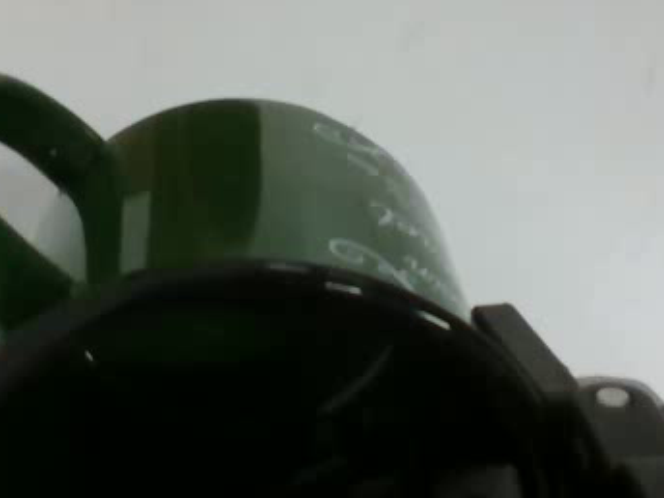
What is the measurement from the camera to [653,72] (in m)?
0.413

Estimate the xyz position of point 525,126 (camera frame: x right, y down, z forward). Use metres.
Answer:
(0.068, -0.043, 0.415)

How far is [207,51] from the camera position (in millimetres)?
421

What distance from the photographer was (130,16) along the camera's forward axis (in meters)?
0.423

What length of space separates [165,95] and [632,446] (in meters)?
0.309

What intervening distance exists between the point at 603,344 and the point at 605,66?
0.097 meters

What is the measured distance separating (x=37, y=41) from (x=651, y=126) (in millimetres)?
222

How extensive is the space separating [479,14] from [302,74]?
2.61 inches

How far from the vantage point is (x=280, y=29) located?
0.420 meters

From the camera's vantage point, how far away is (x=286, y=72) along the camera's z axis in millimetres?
420

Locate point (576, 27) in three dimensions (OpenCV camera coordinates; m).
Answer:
(0.086, -0.078, 0.415)

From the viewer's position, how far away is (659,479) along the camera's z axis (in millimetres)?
123

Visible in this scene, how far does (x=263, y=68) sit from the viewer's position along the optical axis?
1.379ft

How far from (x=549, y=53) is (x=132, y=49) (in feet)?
0.490

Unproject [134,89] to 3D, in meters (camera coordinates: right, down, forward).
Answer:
(-0.072, -0.058, 0.422)

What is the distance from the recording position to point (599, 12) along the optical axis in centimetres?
41.4

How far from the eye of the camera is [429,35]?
1.369 ft
